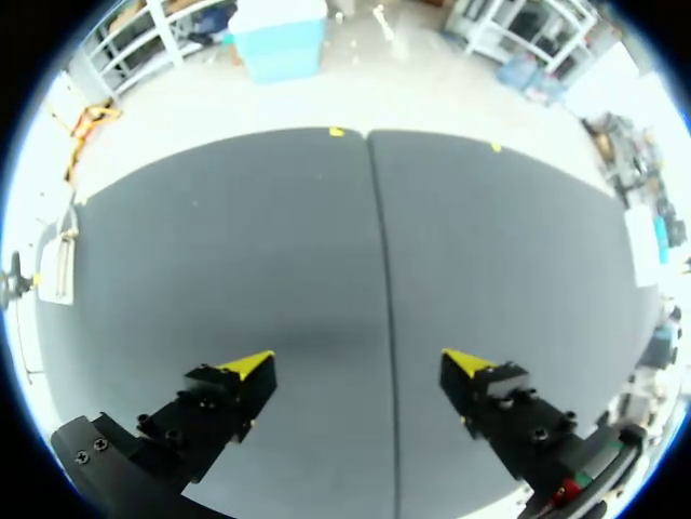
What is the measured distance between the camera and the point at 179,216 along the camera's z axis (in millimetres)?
230

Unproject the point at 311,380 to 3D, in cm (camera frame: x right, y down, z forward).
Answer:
(-4.8, 11.9, 22.2)

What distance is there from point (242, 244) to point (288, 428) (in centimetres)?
21.8

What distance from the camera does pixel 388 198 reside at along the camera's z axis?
0.261 meters

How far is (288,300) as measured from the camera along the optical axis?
9.15 inches

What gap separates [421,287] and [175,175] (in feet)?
1.216

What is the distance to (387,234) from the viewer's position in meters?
0.254

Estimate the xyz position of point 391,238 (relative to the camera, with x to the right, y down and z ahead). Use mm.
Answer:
(40, -34, 254)

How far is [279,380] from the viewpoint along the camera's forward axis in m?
0.218

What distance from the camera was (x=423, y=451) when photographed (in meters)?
0.219

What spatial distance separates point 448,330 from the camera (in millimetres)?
246

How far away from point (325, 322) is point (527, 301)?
0.930ft

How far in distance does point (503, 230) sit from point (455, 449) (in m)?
0.317

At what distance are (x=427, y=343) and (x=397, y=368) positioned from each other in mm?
43

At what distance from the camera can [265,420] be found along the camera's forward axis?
0.682ft

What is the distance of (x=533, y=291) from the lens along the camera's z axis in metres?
0.268

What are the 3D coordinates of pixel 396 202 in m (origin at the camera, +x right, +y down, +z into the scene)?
(0.048, -0.078, 0.261)

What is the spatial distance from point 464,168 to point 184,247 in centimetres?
39.3
